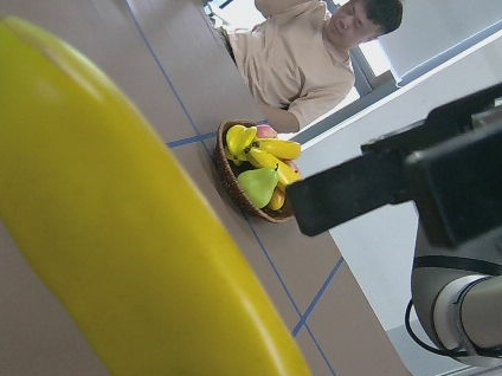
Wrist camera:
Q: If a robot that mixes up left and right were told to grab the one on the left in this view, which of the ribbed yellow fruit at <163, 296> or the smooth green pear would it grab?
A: the smooth green pear
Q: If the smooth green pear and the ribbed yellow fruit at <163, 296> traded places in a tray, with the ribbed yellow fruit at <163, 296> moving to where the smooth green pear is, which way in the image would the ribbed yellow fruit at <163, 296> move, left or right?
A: right
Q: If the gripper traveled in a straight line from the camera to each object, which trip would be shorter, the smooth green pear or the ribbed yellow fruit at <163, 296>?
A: the ribbed yellow fruit
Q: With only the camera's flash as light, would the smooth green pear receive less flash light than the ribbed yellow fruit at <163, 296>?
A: yes
